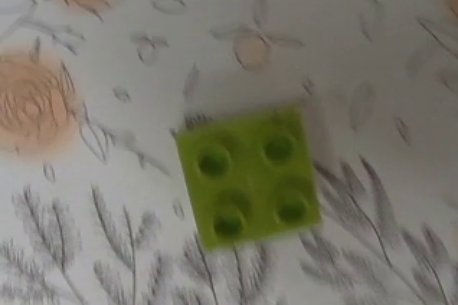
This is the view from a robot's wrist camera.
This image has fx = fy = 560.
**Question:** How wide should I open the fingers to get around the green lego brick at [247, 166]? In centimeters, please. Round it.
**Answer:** ~3 centimeters.

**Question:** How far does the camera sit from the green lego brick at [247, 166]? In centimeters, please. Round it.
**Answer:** ~14 centimeters.

